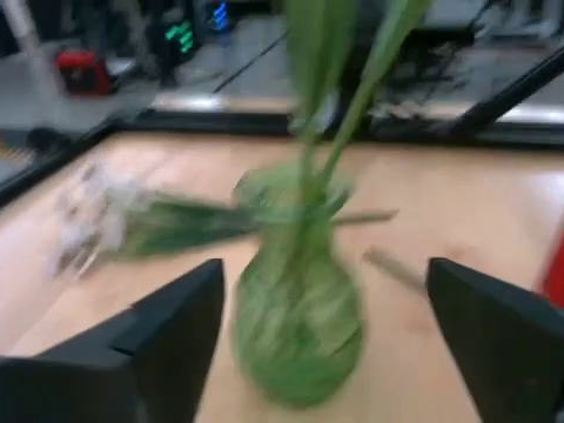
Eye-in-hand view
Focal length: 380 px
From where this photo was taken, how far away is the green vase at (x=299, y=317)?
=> About 17 centimeters.
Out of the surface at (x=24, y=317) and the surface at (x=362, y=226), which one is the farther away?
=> The surface at (x=362, y=226).
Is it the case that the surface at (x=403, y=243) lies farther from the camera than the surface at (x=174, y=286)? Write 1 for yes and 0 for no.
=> 1
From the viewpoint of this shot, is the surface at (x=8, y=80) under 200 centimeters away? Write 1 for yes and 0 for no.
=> 0
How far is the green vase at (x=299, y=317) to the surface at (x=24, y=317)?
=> About 24 centimeters.
